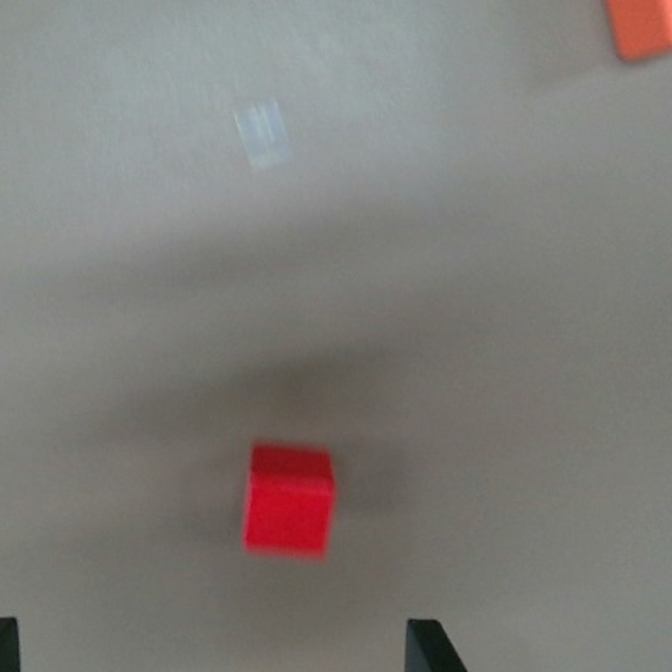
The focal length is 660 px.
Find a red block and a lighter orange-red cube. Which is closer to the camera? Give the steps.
Red block: pixel (290, 484), depth ≈ 37.2 cm
Lighter orange-red cube: pixel (662, 11), depth ≈ 29.5 cm
Compare the depths: 29.5 < 37.2
Closer to the camera: lighter orange-red cube
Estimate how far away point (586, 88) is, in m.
0.35
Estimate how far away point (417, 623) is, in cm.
14.4
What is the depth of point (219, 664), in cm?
47.8
